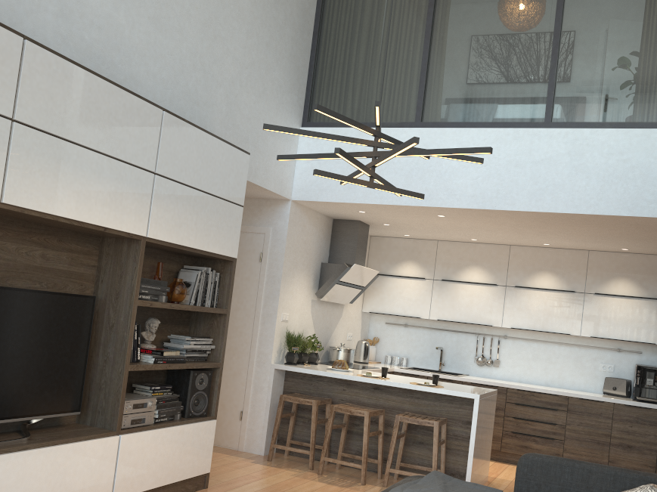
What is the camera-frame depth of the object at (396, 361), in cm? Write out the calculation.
Opposite edges: (384, 360), (407, 363)
True size across the view ≈ 29.1 cm
Size in the image = √((407 − 384)² + (363 − 360)²) = 23 px
Focal length ≈ 670 px
Depth = focal length × true size ÷ size in the image = 670 × 29.1 ÷ 23 = 847.7 cm
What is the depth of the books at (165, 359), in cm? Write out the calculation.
Opposite edges: (140, 358), (184, 360)
True size across the view ≈ 29.5 cm
Size in the image = √((184 − 140)² + (360 − 358)²) = 44 px
Depth = focal length × true size ÷ size in the image = 670 × 29.5 ÷ 44 = 449.2 cm
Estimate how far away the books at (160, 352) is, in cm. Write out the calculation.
Opposite edges: (140, 350), (180, 353)
True size across the view ≈ 26.9 cm
Size in the image = √((180 − 140)² + (353 − 350)²) = 40 px
Depth = focal length × true size ÷ size in the image = 670 × 26.9 ÷ 40 = 450.6 cm
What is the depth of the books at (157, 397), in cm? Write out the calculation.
Opposite edges: (139, 395), (179, 396)
True size across the view ≈ 27.3 cm
Size in the image = √((179 − 139)² + (396 − 395)²) = 40 px
Depth = focal length × true size ÷ size in the image = 670 × 27.3 ÷ 40 = 457.3 cm
